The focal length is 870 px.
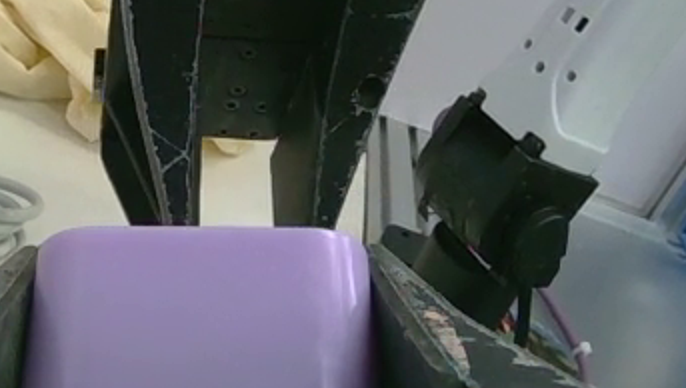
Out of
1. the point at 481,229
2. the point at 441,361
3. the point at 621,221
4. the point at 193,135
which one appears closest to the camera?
the point at 441,361

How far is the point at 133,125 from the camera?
24.5 cm

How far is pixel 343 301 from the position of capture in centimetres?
11.4

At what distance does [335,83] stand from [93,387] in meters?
0.138

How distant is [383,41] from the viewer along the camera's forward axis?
22.5 cm

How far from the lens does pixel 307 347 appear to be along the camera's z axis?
0.110m

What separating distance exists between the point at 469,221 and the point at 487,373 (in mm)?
395

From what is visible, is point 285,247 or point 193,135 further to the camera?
point 193,135

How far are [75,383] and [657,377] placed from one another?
1.944ft

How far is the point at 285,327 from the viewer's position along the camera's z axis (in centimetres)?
11.0

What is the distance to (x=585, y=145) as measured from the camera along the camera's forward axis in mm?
472

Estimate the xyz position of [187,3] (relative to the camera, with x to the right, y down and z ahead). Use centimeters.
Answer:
(-3.9, -4.7, 20.9)

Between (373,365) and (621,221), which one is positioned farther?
(621,221)

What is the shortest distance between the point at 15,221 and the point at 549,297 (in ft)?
1.257

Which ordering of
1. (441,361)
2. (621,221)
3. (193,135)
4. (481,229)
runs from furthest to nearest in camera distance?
(621,221) → (481,229) → (193,135) → (441,361)

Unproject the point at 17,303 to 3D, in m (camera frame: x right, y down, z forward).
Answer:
(-0.043, 0.015, 0.110)

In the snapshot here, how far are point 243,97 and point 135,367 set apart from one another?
16.5 cm

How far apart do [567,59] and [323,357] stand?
0.379 m

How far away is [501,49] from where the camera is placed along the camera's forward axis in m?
0.805

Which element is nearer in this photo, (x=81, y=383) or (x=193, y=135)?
(x=81, y=383)

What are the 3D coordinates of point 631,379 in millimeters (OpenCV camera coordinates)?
(188, 123, 617)

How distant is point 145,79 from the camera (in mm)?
217

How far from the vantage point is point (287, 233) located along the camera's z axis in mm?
117
